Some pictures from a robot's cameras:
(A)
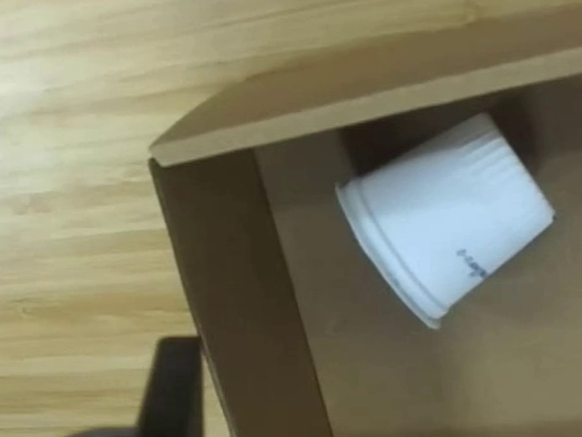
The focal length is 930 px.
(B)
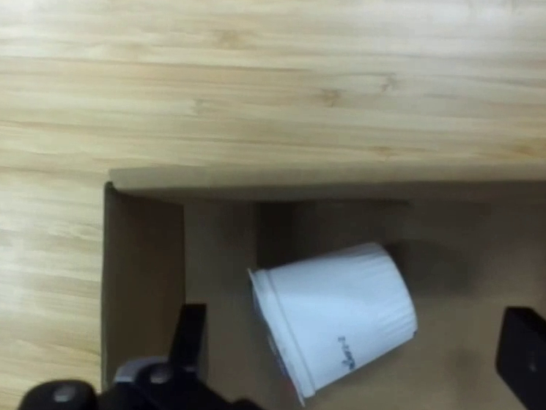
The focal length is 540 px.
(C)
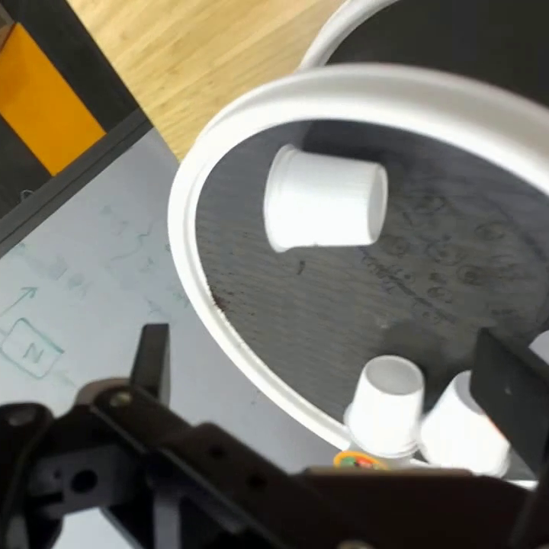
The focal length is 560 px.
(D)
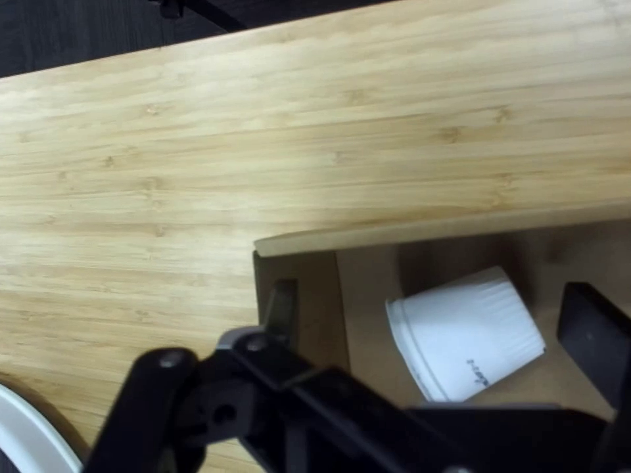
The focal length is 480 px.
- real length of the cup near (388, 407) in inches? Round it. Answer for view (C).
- Maybe 3 in.
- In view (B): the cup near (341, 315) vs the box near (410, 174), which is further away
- The more distant is the cup.
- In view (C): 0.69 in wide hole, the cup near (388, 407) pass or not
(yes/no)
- no
